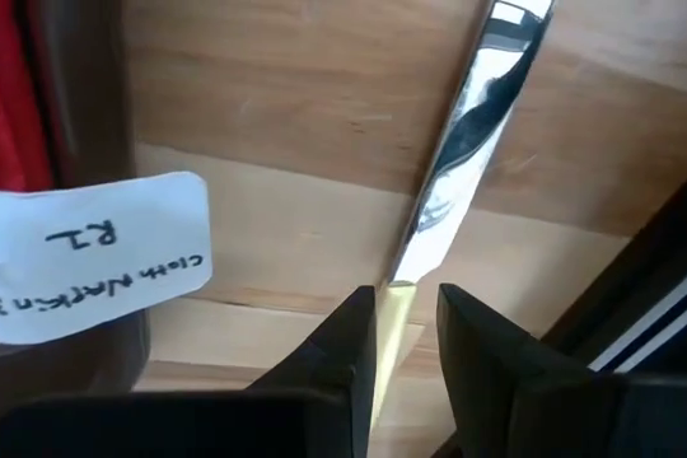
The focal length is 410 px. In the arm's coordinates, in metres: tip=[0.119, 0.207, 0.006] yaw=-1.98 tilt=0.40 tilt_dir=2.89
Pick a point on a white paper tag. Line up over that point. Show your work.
White paper tag: at (78, 255)
Where the gripper would land: (398, 261)
Offset right in the picture ~ -0.064 m
Offset up in the picture ~ 0.033 m
Picture right, in the arm's axes = (cos(yaw), sin(yaw)) = (cos(-1.98), sin(-1.98)) = (-0.398, -0.917)
Picture up, in the arm's axes = (-sin(yaw), cos(yaw)) = (0.917, -0.398)
Move = offset right * picture right + offset up * picture up = -0.064 * (-0.398, -0.917) + 0.033 * (0.917, -0.398) = (0.056, 0.046) m
Target = tip + move = (0.119, 0.207) + (0.056, 0.046) = (0.175, 0.253) m
Length of the move = sqrt(0.056**2 + 0.046**2) = 0.072 m
Lined up before the move (within 0.02 m)? 0.072 >= 0.02, so no
